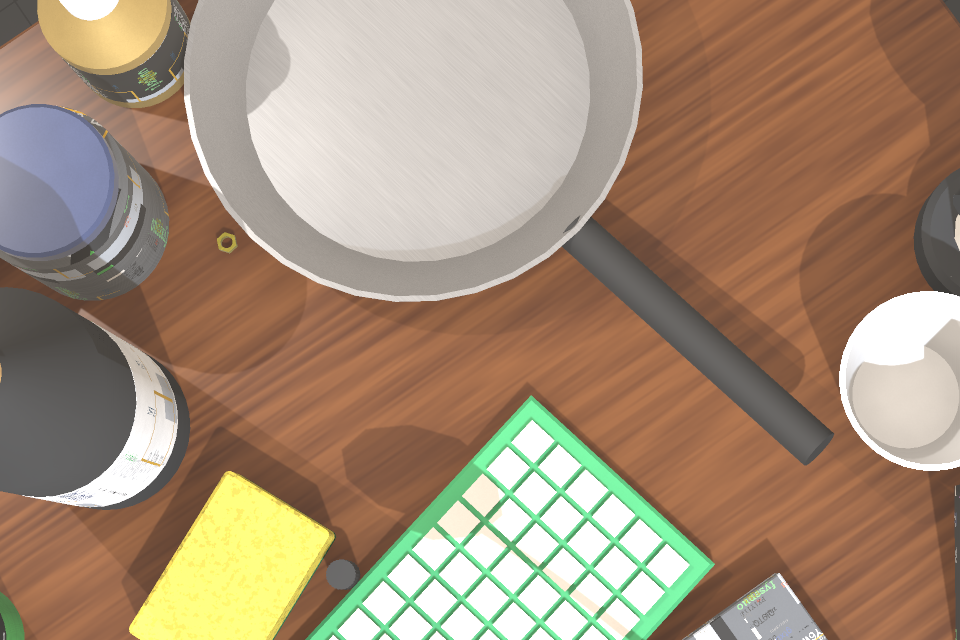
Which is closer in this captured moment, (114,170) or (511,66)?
(114,170)

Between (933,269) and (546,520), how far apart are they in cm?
23.9

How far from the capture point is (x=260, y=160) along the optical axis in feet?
4.072

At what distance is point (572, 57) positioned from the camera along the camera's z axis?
124.2 cm

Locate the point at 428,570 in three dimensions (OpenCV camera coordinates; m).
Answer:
(-0.027, 0.130, 1.202)

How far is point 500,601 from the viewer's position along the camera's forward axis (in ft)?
3.921

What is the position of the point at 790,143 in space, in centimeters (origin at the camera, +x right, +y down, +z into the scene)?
(16.6, -9.5, 123.6)

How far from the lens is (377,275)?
1.210 m

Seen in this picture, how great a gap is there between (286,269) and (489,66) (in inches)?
6.08

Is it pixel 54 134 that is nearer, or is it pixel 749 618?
pixel 54 134

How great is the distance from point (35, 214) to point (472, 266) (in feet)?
0.779

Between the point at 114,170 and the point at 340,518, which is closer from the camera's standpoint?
the point at 114,170

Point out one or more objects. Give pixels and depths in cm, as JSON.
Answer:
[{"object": "sponge", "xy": [235, 568], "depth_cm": 118.0}, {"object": "cup", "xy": [907, 380], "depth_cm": 121.4}]

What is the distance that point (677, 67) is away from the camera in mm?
1243

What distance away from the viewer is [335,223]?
1.236m

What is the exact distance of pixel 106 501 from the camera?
3.813 ft

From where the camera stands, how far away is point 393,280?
1.206 meters

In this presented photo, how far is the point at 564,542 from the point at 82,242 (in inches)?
11.66
